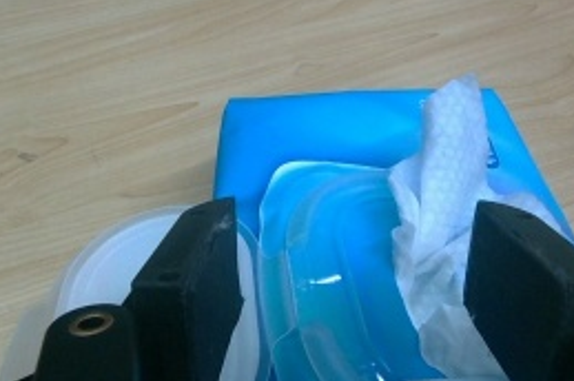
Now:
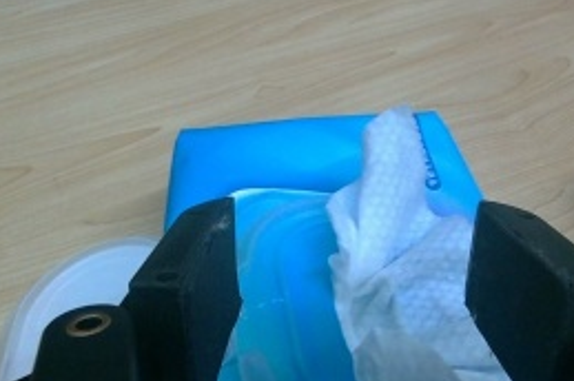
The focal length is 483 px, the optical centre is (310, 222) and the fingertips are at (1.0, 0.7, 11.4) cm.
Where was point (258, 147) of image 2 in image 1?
[310, 119]
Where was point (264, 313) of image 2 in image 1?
[326, 285]
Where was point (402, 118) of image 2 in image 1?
[467, 89]
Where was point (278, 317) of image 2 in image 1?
[340, 290]
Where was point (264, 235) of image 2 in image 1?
[320, 208]
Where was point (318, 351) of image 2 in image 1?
[383, 325]
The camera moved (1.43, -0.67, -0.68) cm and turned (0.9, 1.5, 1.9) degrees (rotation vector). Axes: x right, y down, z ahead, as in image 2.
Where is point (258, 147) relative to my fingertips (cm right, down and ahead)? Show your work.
In image 1: (310, 119)
Lens distortion: small
Corrected for the turn = (310, 119) rotated by (-0.9, -1.5, -1.9) degrees = (294, 127)
Disparity in x = 294 - 258 = 36 px
Pixels from centre = 294 - 310 = -16 px
Depth = (focal length × move right - pixels from centre × move ahead) / disparity = (483 × 1.43 - (-16) × (-0.68)) / 36 = (690.69 - 10.88) / 36 = 679.81 / 36 = 18.9 cm
Right of the camera = (x - centre x) × depth / focal length = (258 - 310) × 18.9 / 483 = -2.0 cm
Down from the camera = (y - centre y) × depth / focal length = (147 - 222) × 18.9 / 483 = -2.9 cm
Offset = (right, down, depth) - fingertips = (-2.0, -2.9, 18.9) - (1.0, 0.7, 11.4) = (-3.0, -3.6, 7.5) cm
Between the fingers? no
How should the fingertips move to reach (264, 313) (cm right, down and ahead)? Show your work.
In image 1: (326, 285)
Lens distortion: small
Corrected for the turn = (326, 285) rotated by (-0.9, -1.5, -1.9) degrees = (316, 292)
Disparity in x = 316 - 264 = 52 px
Pixels from centre = 316 - 310 = 6 px
Depth = (focal length × move right - pixels from centre × move ahead) / disparity = (483 × 1.43 - 6 × (-0.68)) / 52 = (690.69 - (-4.08)) / 52 = 694.77 / 52 = 13.4 cm
Right of the camera = (x - centre x) × depth / focal length = (264 - 310) × 13.4 / 483 = -1.3 cm
Down from the camera = (y - centre y) × depth / focal length = (313 - 222) × 13.4 / 483 = 2.5 cm
Offset = (right, down, depth) - fingertips = (-1.3, 2.5, 13.4) - (1.0, 0.7, 11.4) = (-2.3, 1.8, 2.0) cm
Between the fingers? no
